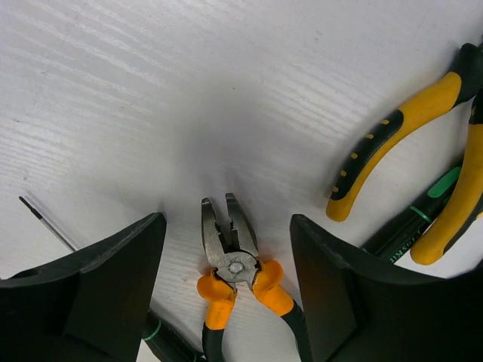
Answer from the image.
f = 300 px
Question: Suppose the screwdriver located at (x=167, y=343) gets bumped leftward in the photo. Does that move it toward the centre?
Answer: No.

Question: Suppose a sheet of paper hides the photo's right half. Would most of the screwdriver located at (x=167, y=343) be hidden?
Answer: No.

